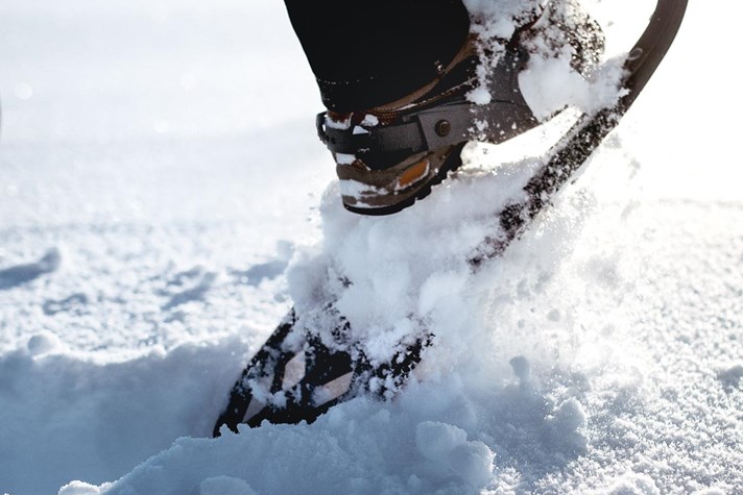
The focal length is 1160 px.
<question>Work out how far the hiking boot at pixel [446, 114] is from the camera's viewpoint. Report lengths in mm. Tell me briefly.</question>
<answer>The depth is 1079 mm.</answer>
